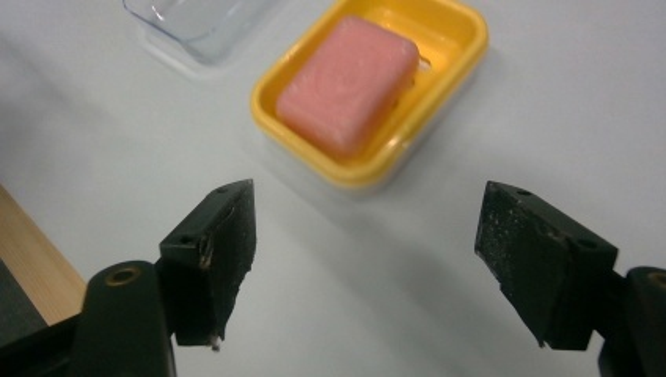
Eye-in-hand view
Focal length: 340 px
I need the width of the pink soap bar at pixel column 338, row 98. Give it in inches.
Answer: roughly 2.1 inches
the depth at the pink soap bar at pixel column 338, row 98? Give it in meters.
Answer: roughly 0.182 meters
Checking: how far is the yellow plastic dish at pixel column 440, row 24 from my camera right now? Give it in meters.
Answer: roughly 0.207 meters
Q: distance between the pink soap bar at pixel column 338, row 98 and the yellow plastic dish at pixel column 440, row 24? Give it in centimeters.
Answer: roughly 8.6 centimeters
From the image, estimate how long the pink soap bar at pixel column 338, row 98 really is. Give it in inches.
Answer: roughly 3.0 inches
